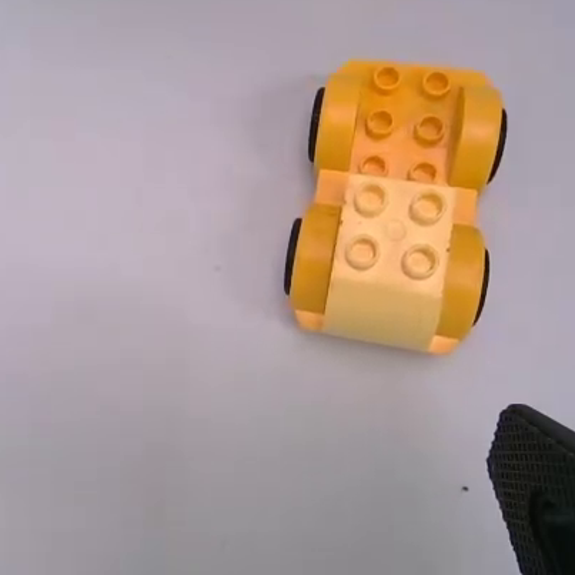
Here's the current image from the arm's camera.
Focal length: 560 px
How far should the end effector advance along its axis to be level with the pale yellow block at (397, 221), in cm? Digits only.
7.5
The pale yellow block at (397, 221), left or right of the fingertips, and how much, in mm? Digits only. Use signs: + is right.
49
